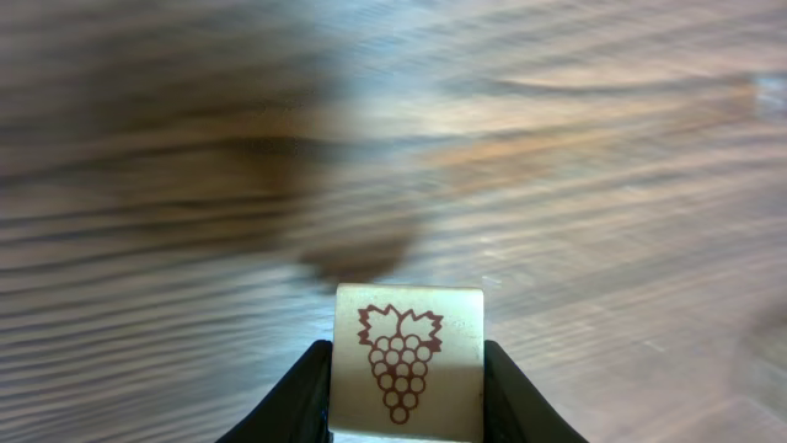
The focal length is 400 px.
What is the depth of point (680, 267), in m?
0.16
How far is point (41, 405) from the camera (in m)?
0.11
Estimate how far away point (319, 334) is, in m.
0.12
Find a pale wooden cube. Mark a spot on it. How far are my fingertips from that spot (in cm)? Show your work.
Where the fingertips would meet: pixel (390, 364), depth ≈ 9.5 cm
Pale wooden cube: pixel (408, 327), depth ≈ 8.4 cm
Forward = object depth - fingertip depth = 8.4 - 9.5 = -1.1 cm
Right of the fingertips ≈ 0.4 cm
Down from the fingertips ≈ -1.2 cm
Straight-line distance = √(forward² + right² + down²) = √((-1.1)² + 0.4² + (-1.2)²) = 1.7 cm
